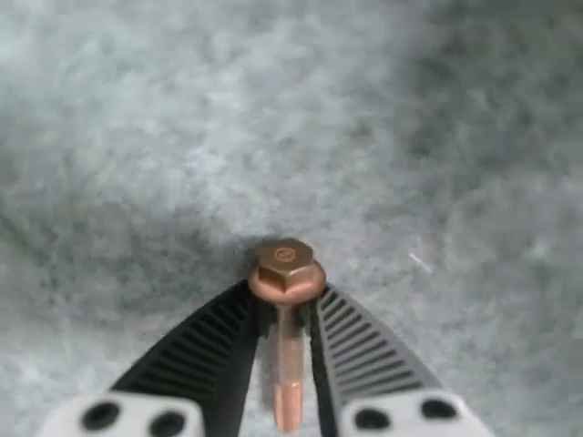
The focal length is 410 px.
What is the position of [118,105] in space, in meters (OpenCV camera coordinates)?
(-0.036, -0.023, 0.086)

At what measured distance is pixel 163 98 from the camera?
86 millimetres

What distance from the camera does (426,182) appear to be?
0.095 m

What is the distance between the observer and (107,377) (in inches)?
5.10

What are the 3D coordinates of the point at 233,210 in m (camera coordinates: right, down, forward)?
(-0.014, -0.001, 0.099)

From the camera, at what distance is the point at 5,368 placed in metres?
0.128

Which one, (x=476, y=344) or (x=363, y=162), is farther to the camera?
(x=476, y=344)

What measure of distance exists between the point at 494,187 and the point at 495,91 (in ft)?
0.073

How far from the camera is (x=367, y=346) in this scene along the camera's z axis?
0.297 ft

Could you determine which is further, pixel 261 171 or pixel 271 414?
pixel 271 414

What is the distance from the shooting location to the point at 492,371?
128 mm

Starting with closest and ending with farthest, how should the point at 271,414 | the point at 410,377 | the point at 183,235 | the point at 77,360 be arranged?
the point at 410,377 → the point at 183,235 → the point at 77,360 → the point at 271,414

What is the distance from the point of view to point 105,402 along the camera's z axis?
0.075m

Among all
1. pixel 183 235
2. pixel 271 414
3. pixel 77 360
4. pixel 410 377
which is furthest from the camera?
pixel 271 414

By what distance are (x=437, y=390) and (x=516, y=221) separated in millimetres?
48

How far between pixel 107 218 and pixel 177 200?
0.060 feet

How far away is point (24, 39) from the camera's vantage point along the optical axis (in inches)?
3.14

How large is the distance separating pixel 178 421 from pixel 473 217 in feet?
0.255

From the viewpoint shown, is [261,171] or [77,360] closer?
[261,171]

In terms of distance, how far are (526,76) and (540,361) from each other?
89mm

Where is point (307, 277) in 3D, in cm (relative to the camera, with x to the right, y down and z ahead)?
(0.4, 1.5, 10.3)

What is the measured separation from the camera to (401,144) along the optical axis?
0.297ft
